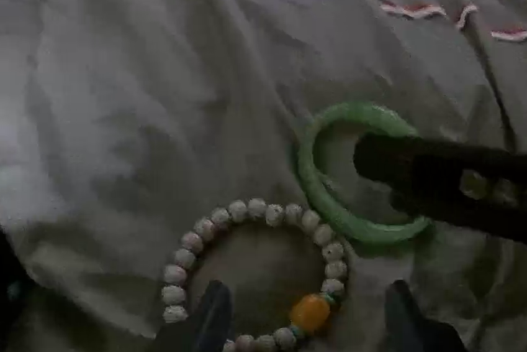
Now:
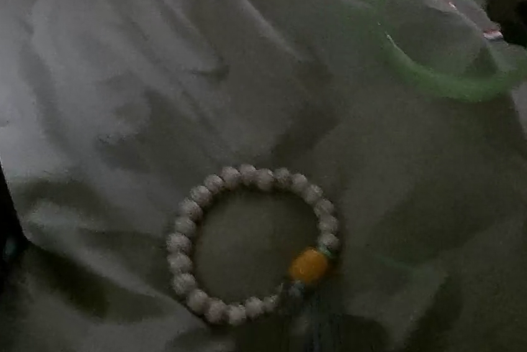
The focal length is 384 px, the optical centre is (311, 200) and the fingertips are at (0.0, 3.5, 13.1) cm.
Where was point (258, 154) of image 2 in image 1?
[259, 191]
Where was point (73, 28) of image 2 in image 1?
[76, 62]
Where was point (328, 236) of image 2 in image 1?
[333, 281]
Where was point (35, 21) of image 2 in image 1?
[39, 55]
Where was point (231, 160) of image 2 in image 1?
[233, 197]
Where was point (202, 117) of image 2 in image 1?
[201, 152]
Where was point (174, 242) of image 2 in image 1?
[169, 284]
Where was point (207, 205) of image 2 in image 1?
[205, 245]
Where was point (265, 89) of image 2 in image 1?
[269, 119]
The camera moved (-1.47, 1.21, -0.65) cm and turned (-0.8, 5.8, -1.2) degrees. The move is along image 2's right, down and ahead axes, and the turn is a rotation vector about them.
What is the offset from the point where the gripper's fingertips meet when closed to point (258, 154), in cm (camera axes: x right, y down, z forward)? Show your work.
Same point in image 1: (259, 191)
Lens distortion: small
Without the rotation = (259, 191) rotated by (0.8, -5.8, 1.2) degrees = (219, 184)
Shift in x = 219 - 258 = -39 px
Pixels from centre = 219 - 311 = -92 px
Depth = (focal length * move right - pixels from centre * move ahead) / shift = (384 * (-1.47) - (-92) * (-0.65)) / (-39) = (-564.48 - 59.8) / (-39) = -624.28 / (-39) = 16.0 cm
Right of the camera = (x - centre x) * depth / focal length = (258 - 311) * 16.0 / 384 = -2.2 cm
Down from the camera = (y - centre y) * depth / focal length = (154 - 200) * 16.0 / 384 = -1.9 cm
From the fingertips = (right, down, depth) - fingertips = (-2.2, -1.9, 16.0) - (0.0, 3.5, 13.1) = (-2.2, -5.4, 2.9) cm
Would closing now pinch that exact spot? no
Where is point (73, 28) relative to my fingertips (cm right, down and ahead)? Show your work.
Same point in image 1: (76, 62)
Lens distortion: too large to triangulate
Estimated depth ≈ 15.9 cm
Right of the camera ≈ -12.5 cm
Down from the camera ≈ -9.0 cm
From the fingertips = (right, down, depth) - fingertips = (-12.5, -9.0, 15.9) - (0.0, 3.5, 13.1) = (-12.5, -12.5, 2.8) cm
Would closing now pinch that exact spot? no
